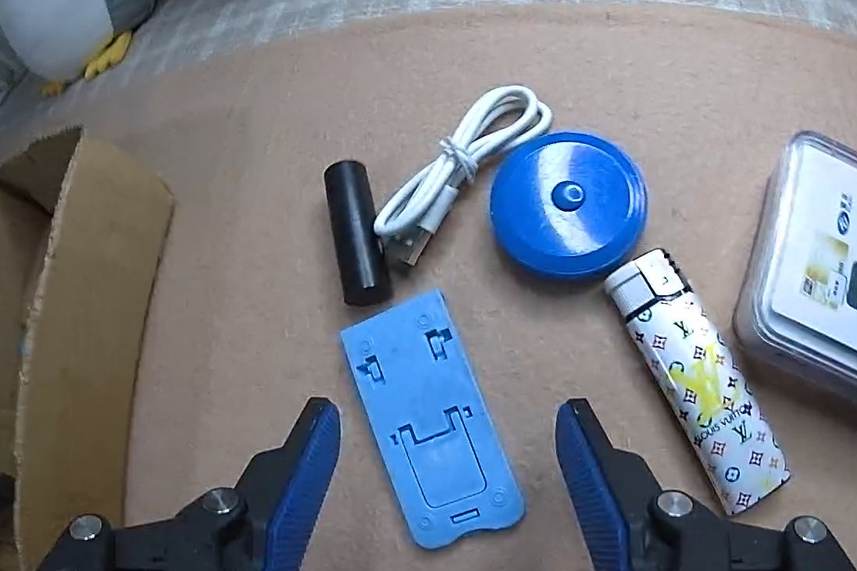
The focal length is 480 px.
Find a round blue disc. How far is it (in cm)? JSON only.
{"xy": [567, 195], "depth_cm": 14.6}
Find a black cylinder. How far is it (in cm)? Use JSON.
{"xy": [350, 202], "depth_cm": 16.7}
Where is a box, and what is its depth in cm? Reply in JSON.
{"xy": [51, 287], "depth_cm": 13.9}
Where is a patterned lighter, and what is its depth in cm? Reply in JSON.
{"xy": [701, 382], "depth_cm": 12.2}
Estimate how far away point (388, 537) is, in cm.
14.5
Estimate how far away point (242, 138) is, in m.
0.214
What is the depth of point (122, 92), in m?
0.279
